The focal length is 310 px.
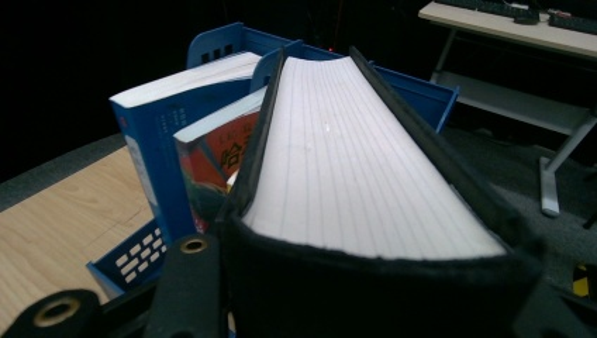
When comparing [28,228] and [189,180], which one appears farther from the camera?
[28,228]

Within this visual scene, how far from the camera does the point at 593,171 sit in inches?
70.66

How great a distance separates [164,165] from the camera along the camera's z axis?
0.304 metres

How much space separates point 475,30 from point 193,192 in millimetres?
1395

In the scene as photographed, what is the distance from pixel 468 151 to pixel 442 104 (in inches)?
70.87

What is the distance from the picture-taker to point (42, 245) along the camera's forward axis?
0.422 metres

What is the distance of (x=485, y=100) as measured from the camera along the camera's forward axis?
1.717 metres

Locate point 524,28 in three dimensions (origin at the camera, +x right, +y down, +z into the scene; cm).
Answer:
(93.2, -57.6, 125.0)

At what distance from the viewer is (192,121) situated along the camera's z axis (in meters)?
0.303

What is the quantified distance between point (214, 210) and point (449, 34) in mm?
1732

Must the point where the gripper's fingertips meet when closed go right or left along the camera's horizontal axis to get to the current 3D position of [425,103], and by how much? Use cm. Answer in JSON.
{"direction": "right", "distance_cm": 11.5}

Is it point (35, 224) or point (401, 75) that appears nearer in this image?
point (401, 75)

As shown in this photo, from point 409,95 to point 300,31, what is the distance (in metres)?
1.345

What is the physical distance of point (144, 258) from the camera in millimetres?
378

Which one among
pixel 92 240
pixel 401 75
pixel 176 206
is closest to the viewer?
pixel 401 75

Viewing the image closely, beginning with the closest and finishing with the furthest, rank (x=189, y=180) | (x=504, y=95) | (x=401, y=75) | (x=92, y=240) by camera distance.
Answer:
(x=189, y=180), (x=401, y=75), (x=92, y=240), (x=504, y=95)

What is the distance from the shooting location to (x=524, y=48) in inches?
64.33

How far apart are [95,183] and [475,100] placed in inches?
73.61

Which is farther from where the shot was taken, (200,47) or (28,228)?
(28,228)

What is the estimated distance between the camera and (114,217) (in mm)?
470

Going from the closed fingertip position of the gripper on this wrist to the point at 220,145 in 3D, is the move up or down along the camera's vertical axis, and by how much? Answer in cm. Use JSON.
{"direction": "up", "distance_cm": 2.6}

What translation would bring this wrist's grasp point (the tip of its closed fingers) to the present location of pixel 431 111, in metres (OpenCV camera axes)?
(0.120, -0.061, 0.182)

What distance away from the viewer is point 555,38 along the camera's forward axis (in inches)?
46.71

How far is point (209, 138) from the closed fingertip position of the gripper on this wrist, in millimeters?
153

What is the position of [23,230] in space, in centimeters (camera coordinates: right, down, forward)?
(-39.6, 8.9, 43.8)

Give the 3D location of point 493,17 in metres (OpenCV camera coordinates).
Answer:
(0.865, -0.669, 1.343)

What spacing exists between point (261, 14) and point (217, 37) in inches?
50.48
